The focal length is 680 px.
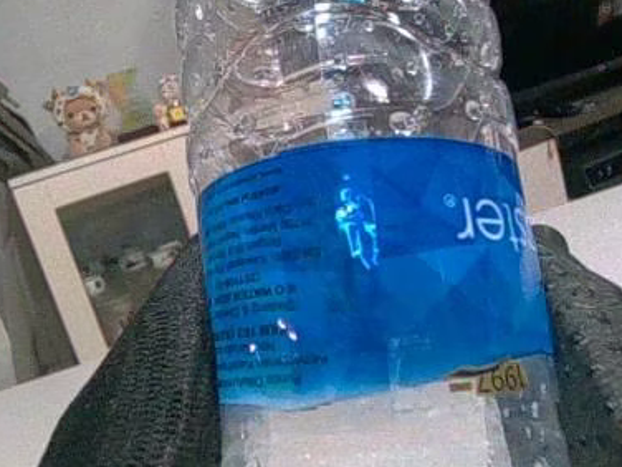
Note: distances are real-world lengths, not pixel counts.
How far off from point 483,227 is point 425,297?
0.035ft

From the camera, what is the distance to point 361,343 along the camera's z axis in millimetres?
68

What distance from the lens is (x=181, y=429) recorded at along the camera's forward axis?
0.064 meters

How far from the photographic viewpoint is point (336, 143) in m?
0.071

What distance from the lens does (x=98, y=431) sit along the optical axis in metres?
0.064

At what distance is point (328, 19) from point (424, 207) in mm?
26

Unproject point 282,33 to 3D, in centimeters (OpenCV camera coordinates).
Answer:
(-0.3, -2.4, 7.9)

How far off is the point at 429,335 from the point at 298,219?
0.059 feet

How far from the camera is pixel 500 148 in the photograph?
8.0 cm

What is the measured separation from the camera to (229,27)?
8.4 centimetres

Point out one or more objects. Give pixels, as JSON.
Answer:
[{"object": "clear plastic water bottle", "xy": [351, 189]}]

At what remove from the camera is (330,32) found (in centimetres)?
7.8

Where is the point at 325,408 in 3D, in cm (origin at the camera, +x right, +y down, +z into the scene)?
(0.1, 1.8, 6.9)

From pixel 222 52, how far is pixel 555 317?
52 mm

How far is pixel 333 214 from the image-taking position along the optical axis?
0.070 meters
